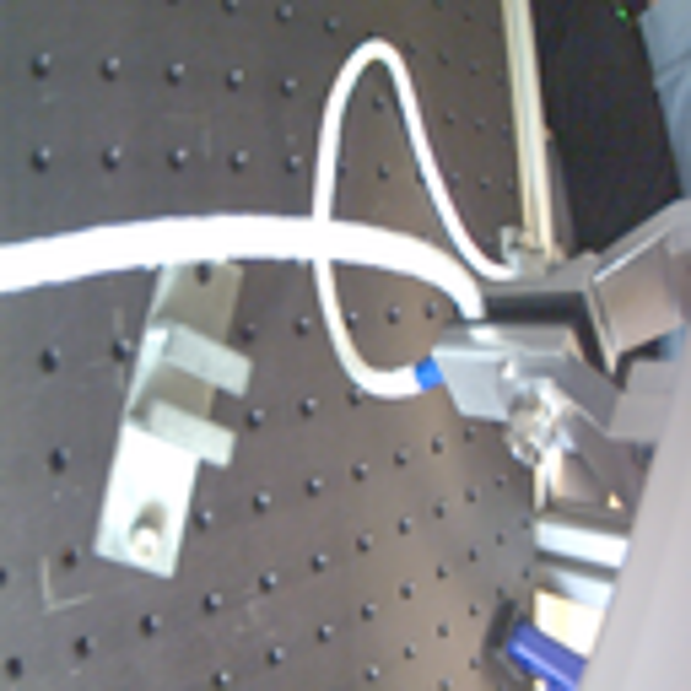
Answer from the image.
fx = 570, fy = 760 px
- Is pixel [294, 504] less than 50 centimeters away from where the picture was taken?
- Yes
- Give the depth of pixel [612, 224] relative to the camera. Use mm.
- ~766 millimeters
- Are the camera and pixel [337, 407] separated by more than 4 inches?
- Yes
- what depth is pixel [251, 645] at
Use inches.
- ~8.9 inches
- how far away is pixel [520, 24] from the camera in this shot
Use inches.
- ~13.8 inches
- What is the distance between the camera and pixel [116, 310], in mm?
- ~196 millimeters
